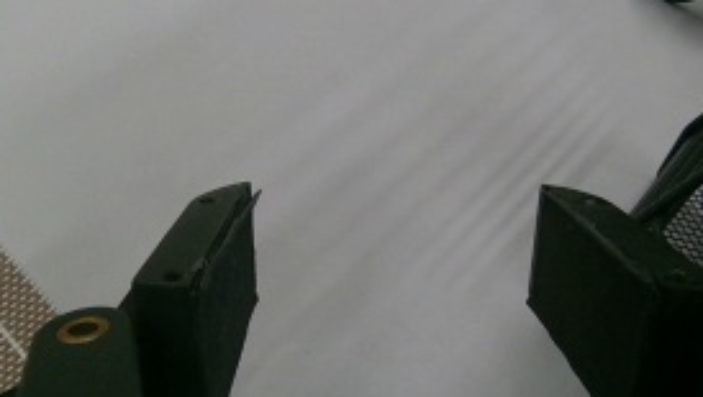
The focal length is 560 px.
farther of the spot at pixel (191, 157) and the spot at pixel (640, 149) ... spot at pixel (640, 149)
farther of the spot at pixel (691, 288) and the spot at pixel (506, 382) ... spot at pixel (506, 382)
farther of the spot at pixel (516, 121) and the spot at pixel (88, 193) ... spot at pixel (516, 121)
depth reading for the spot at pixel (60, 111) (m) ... 0.176
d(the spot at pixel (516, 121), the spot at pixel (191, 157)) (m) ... 0.114
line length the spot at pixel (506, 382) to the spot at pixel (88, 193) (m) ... 0.136
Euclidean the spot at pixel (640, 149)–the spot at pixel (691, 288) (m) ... 0.153
